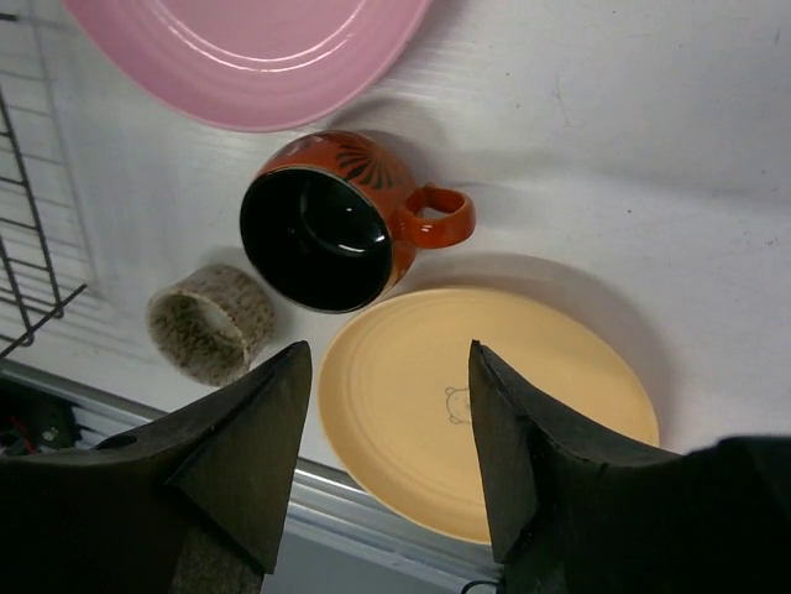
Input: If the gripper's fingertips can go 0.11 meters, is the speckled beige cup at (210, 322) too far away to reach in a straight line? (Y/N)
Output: Y
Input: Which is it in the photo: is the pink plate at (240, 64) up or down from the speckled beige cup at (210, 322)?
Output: up
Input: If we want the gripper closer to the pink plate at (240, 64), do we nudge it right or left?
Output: left
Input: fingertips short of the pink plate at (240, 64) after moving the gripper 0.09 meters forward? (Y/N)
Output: Y
